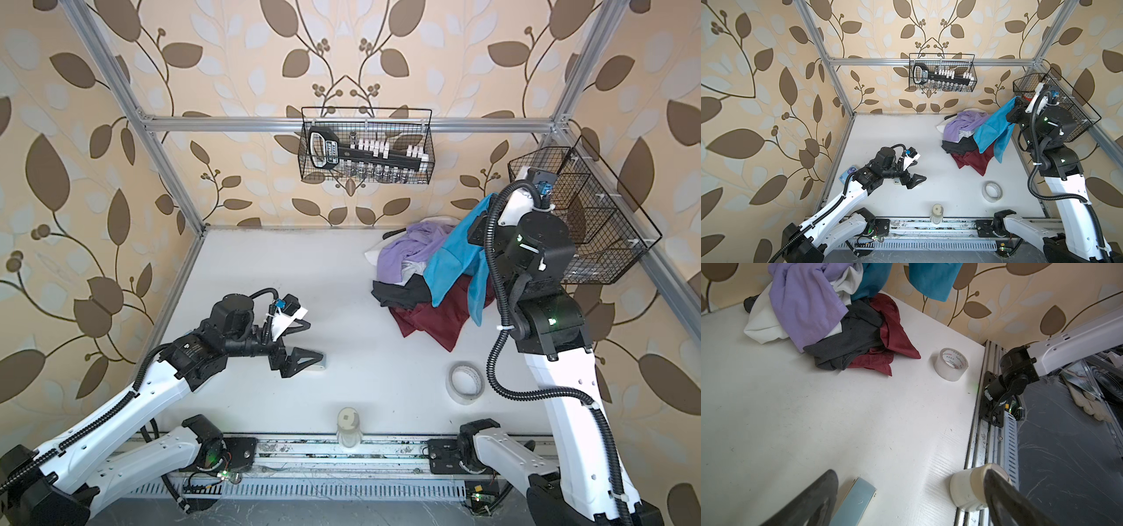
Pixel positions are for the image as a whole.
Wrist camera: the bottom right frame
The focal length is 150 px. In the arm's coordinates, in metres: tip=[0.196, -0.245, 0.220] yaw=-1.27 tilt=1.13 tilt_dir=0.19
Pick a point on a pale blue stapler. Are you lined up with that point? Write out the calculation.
Pale blue stapler: pixel (856, 500)
Spot straight below the gripper: (881, 501)
Gap right in the picture ≈ -0.040 m
Gap up in the picture ≈ -0.001 m
Picture right, in the arm's axes = (cos(yaw), sin(yaw)) = (cos(-1.27), sin(-1.27)) = (0.296, -0.955)
Picture up, in the arm's axes = (-sin(yaw), cos(yaw)) = (0.955, 0.296)
Move = gap right × picture right + gap up × picture up = -0.040 × (0.296, -0.955) + (-0.001) × (0.955, 0.296) = (-0.013, 0.038) m
Goal = tip + move = (0.196, -0.245) + (-0.013, 0.038) = (0.183, -0.207) m
Length of the move = √((-0.013)² + 0.038²) = 0.040 m
Lined up (within 0.02 m)? 0.040 ≥ 0.02, so no
